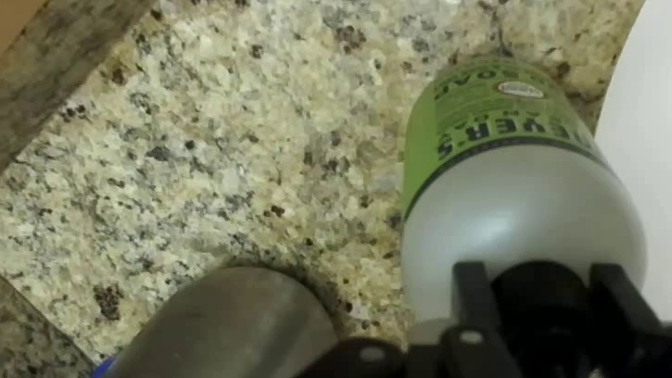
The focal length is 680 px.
[request] The bottle located at (512, 191) is how far from the camera? [m] Number only.
[reply] 0.164
[request] In three-dimensional space, how far apart are the spot at pixel (657, 147) and the bottle located at (512, 191)? [m] Number only.
[reply] 0.148
[request] Need the closer of the spot at pixel (591, 166) and the spot at pixel (657, 147) to the camera.
[reply] spot at pixel (591, 166)
[request] Is the spot at pixel (584, 228) nearer the camera than the spot at pixel (88, 216), or is it the reverse?
[reply] spot at pixel (584, 228)
[request] Which is at less depth: the spot at pixel (626, 81) or the spot at pixel (345, 351)?
[reply] spot at pixel (345, 351)
[request] Say the depth of the spot at pixel (24, 314). [m] Number only.
[reply] 0.378
[request] How far do you reckon the spot at pixel (584, 228) is from the spot at pixel (345, 351)? [m] Number only.
[reply] 0.075
